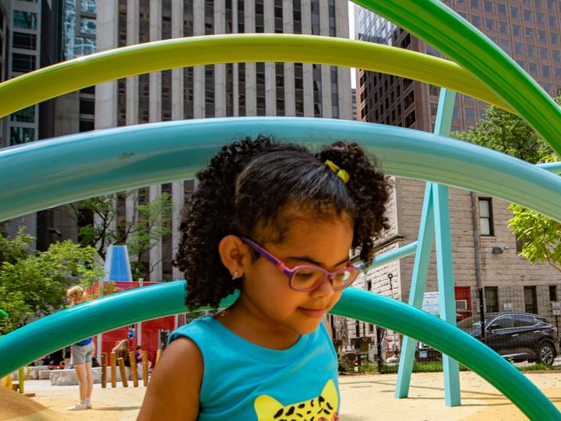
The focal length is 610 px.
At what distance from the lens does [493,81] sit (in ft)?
5.81

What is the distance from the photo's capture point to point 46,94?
2.08 metres

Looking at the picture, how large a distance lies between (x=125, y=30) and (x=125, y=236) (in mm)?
23619

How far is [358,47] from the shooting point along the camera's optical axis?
2218 mm

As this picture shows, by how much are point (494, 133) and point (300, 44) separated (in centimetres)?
2667

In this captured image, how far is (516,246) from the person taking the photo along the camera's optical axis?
78.9 feet

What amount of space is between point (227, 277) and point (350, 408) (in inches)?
211

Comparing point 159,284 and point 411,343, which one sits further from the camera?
point 411,343

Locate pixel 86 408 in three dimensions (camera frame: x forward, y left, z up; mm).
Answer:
(8603, 2461, -2645)

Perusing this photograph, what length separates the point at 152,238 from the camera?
1897 inches

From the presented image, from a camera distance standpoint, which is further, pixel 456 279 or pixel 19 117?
pixel 19 117

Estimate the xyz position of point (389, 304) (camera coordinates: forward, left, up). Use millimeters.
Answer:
(1881, -342, -294)

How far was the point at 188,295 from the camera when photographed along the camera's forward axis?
130cm

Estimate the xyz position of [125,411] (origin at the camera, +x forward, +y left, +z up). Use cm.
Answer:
(828, 192, -261)

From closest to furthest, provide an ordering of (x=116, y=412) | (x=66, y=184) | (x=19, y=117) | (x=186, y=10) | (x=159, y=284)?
(x=66, y=184), (x=159, y=284), (x=116, y=412), (x=186, y=10), (x=19, y=117)

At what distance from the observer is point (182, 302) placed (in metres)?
1.68

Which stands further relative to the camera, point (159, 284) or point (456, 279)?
point (456, 279)

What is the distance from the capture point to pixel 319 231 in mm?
1151

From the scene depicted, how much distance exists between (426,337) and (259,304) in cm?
88

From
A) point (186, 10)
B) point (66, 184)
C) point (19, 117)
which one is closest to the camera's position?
point (66, 184)

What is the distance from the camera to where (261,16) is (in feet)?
221

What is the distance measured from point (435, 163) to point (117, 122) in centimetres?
5842

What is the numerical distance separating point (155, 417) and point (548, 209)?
3.44ft
